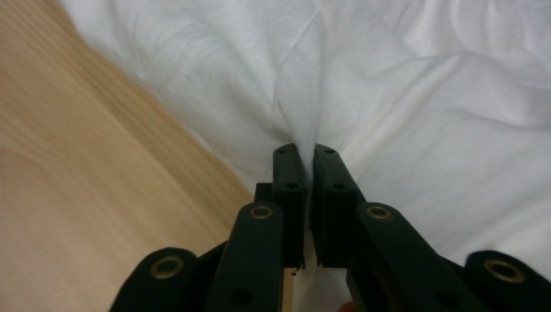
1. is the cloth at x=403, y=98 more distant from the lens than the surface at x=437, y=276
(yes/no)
yes
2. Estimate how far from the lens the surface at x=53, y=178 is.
0.147 m
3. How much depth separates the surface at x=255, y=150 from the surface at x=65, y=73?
0.026 m
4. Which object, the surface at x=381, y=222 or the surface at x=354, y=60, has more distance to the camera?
the surface at x=354, y=60
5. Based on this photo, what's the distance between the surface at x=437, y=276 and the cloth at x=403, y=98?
0.161 m
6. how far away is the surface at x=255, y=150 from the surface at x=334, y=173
0.070 m
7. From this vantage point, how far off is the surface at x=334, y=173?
0.088 m
